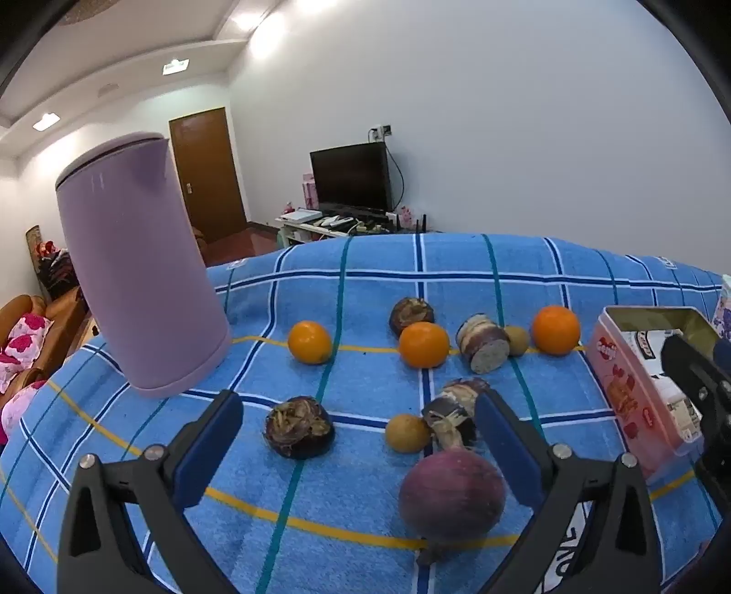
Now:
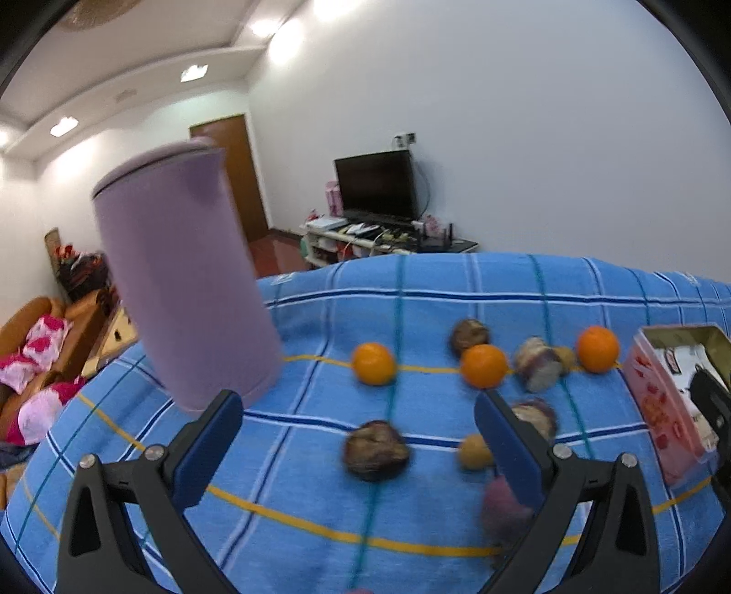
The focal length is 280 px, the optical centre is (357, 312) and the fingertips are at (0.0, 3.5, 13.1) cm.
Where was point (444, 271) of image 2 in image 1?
[391, 250]
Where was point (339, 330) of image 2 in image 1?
[282, 311]
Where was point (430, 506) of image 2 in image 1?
[353, 489]
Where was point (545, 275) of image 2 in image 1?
[497, 253]
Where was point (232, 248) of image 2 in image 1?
[183, 236]
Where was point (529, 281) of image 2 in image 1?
[480, 260]
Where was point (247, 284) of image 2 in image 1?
[198, 271]
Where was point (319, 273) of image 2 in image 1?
[269, 257]
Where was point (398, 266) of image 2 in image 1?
[344, 247]
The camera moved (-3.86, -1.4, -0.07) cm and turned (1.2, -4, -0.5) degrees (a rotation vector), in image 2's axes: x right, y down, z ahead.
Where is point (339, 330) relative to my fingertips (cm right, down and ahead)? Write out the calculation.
Same point in image 1: (282, 311)
Lens distortion: small
Corrected for the turn = (282, 311) rotated by (-1.2, 4, 0.5) degrees = (303, 316)
Disparity in x = 303 - 339 = -36 px
Pixels from centre = 303 - 357 = -54 px
Depth = (focal length * move right - pixels from centre * move ahead) / disparity = (280 * (-3.86) - (-54) * (-0.07)) / (-36) = (-1080.8 - 3.78) / (-36) = -1084.58 / (-36) = 30.1 cm
Right of the camera = (x - centre x) * depth / focal length = (339 - 357) * 30.1 / 280 = -1.9 cm
Down from the camera = (y - centre y) * depth / focal length = (330 - 312) * 30.1 / 280 = 1.9 cm
From the fingertips = (right, down, depth) - fingertips = (-1.9, 1.9, 30.1) - (0.0, 3.5, 13.1) = (-1.9, -1.6, 17.0) cm
Between the fingers? no
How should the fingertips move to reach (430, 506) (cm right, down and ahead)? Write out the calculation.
Same point in image 1: (353, 489)
Lens distortion: too large to triangulate
Depth by eye: about 13.7 cm
Right of the camera: about 4.5 cm
Down from the camera: about 11.9 cm
From the fingertips = (right, down, depth) - fingertips = (4.5, 11.9, 13.7) - (0.0, 3.5, 13.1) = (4.5, 8.4, 0.6) cm
Between the fingers? no
